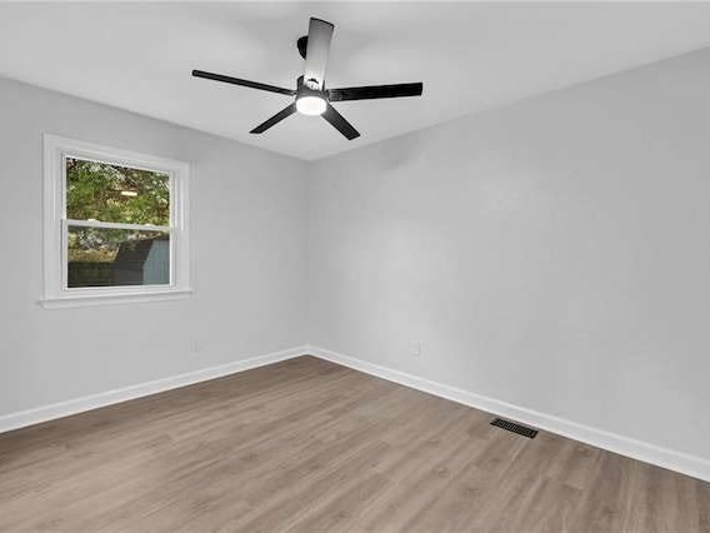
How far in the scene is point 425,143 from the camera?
141 inches

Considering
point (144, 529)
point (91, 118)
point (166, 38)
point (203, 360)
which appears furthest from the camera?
point (203, 360)

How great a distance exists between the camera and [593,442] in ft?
8.64

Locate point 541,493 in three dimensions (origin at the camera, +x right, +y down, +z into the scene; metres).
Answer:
(1.06, 1.29, 2.07)

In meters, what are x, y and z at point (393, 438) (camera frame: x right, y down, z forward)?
(0.27, 1.26, 2.63)

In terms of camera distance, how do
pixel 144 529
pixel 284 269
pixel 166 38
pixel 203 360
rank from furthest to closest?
pixel 284 269 → pixel 203 360 → pixel 166 38 → pixel 144 529

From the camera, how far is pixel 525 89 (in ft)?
9.18

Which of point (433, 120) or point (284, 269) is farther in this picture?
point (284, 269)

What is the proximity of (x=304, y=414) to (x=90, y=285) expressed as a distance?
2152mm

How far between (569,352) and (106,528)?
3.07 metres

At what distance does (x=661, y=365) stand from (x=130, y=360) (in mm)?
4114

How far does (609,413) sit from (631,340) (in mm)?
539

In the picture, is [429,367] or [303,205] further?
[303,205]

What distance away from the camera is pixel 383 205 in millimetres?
3940

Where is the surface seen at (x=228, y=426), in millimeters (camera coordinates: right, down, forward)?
(-989, 1237, 2724)

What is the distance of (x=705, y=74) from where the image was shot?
2.28 m

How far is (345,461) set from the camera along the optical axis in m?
2.32

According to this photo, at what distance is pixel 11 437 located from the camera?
245 cm

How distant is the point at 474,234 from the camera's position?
326 cm

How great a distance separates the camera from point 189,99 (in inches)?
114

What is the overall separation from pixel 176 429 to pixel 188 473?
0.63m

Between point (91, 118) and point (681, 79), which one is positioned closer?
point (681, 79)

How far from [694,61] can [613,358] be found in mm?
1955
